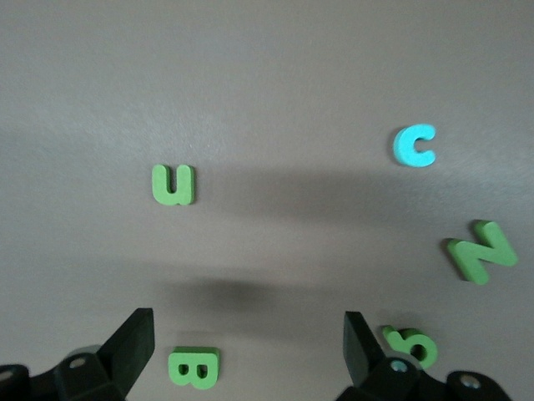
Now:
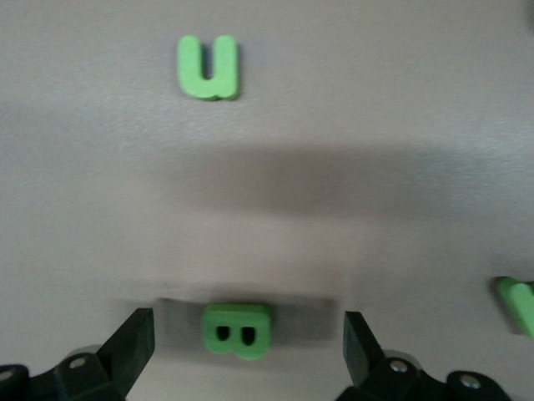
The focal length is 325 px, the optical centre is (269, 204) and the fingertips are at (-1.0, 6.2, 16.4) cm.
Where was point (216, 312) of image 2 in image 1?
[178, 353]
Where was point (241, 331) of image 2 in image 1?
[197, 367]
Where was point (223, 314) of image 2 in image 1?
[183, 355]
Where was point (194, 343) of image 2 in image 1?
[163, 377]
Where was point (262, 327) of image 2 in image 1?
[212, 365]
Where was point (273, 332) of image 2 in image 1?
[221, 368]
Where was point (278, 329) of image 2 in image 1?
[225, 366]
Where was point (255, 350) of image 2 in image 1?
[207, 381]
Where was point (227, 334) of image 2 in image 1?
[186, 370]
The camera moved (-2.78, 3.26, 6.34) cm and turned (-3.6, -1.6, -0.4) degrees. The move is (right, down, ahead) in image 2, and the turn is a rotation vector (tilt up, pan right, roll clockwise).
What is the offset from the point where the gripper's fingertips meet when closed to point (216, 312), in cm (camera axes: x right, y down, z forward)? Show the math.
Match in image 1: (178, 353)
Lens distortion: small
Corrected for the turn = (178, 353) rotated by (3.6, 1.6, 0.4) degrees = (189, 327)
Parallax in x = 189 - 216 = -27 px
Pixels from centre = 189 - 269 = -80 px
Depth = (focal length * move right - pixels from centre * move ahead) / parallax = (325 * (-2.78) - (-80) * 6.34) / (-27) = (-903.5 - (-507.2)) / (-27) = -396.3 / (-27) = 14.7 cm
Right of the camera = (x - centre x) * depth / focal length = (216 - 269) * 14.7 / 325 = -2.4 cm
Down from the camera = (y - centre y) * depth / focal length = (312 - 204) * 14.7 / 325 = 4.9 cm
From the fingertips = (right, down, depth) - fingertips = (-2.4, 4.9, 14.7) - (-1.0, 6.2, 16.4) = (-1.4, -1.3, -1.7) cm
Between the fingers? maybe
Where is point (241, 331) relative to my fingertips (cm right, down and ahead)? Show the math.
Match in image 1: (197, 367)
Lens distortion: small
Corrected for the turn = (197, 367) rotated by (3.6, 1.6, 0.4) degrees = (207, 341)
Parallax in x = 207 - 241 = -34 px
Pixels from centre = 207 - 269 = -62 px
Depth = (focal length * move right - pixels from centre * move ahead) / parallax = (325 * (-2.78) - (-62) * 6.34) / (-34) = (-903.5 - (-393.08)) / (-34) = -510.42 / (-34) = 15.0 cm
Right of the camera = (x - centre x) * depth / focal length = (241 - 269) * 15.0 / 325 = -1.3 cm
Down from the camera = (y - centre y) * depth / focal length = (331 - 204) * 15.0 / 325 = 5.9 cm
From the fingertips = (right, down, depth) - fingertips = (-1.3, 5.9, 15.0) - (-1.0, 6.2, 16.4) = (-0.3, -0.3, -1.4) cm
Between the fingers? yes
